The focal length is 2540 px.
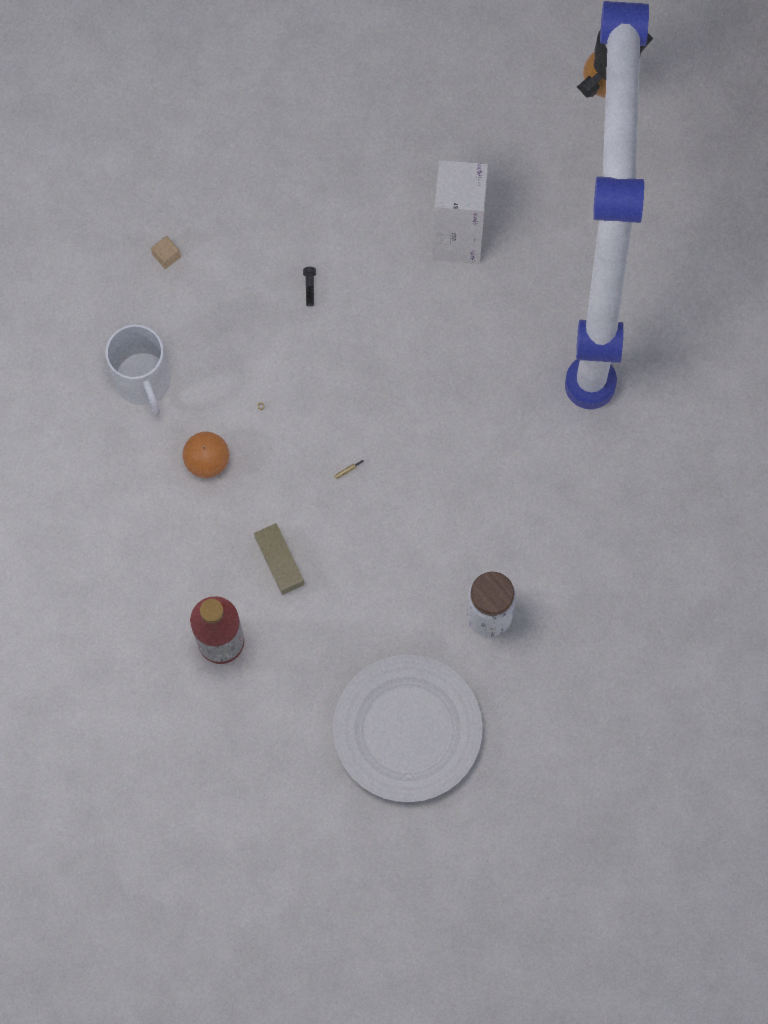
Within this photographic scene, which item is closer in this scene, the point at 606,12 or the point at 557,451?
the point at 606,12

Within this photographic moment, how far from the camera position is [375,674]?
11.354 feet

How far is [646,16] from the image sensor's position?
3.289 m

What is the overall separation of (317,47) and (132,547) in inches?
31.54

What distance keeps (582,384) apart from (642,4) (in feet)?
1.765

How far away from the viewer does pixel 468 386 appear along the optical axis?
3.587 metres

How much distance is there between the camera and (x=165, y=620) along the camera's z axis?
349.7 centimetres

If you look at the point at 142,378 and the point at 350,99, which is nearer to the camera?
the point at 142,378

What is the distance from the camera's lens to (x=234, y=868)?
340.3 cm

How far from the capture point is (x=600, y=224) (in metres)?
3.211

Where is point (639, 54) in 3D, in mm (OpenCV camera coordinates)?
(331, -593, 3289)

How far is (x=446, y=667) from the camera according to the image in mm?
3460

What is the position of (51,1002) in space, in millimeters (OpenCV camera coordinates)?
(-439, 648, 3356)

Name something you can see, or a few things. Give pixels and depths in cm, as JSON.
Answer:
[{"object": "block", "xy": [279, 558], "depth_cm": 349.4}, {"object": "jar", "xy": [491, 604], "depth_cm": 336.7}]

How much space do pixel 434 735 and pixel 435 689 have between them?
63 mm

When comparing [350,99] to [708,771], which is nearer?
[708,771]

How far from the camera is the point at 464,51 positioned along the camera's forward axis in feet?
12.234

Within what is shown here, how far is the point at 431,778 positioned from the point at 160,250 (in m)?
0.847
